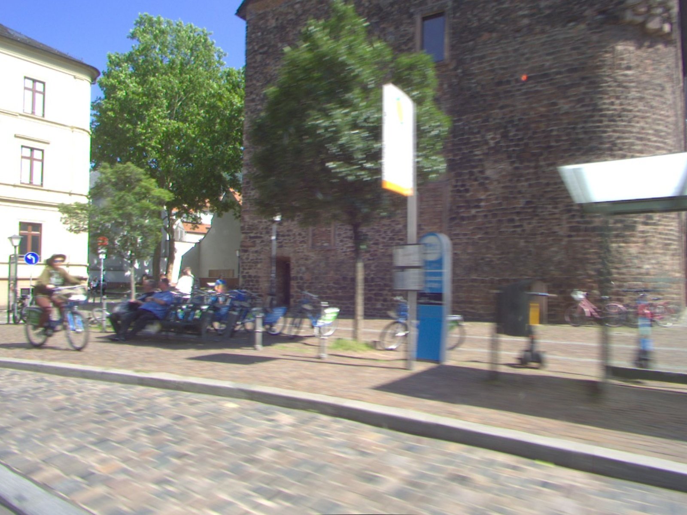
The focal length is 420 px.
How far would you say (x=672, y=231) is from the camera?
1385cm

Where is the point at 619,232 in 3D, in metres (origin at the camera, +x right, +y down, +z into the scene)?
(9.02, -0.79, 13.35)

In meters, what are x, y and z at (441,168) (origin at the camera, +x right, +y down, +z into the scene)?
(2.08, -1.82, 8.85)

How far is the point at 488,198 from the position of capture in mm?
15188

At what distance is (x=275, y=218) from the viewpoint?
8635 mm

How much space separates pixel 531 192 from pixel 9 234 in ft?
87.8

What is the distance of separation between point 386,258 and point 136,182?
30.3 ft

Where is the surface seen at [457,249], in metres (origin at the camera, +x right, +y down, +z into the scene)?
(4.29, -0.30, 15.60)

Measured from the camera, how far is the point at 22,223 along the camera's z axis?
24658 mm

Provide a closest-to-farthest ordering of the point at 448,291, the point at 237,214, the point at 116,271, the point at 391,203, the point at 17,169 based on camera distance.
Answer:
the point at 448,291, the point at 391,203, the point at 17,169, the point at 237,214, the point at 116,271

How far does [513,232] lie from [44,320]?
13.4m

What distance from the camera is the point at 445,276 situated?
6.77 meters

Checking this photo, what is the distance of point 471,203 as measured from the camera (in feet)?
50.7

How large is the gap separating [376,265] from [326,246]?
8.11 feet

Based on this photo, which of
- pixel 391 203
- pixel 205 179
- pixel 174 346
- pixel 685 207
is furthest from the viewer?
pixel 205 179

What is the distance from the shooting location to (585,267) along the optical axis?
13535mm

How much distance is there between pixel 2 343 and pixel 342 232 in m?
11.9

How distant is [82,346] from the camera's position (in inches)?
298

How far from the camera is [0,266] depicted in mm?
23866

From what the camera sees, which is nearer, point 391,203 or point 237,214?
point 391,203

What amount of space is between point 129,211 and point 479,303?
1173cm

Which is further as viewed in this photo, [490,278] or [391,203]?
[490,278]

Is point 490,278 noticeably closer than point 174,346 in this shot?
No
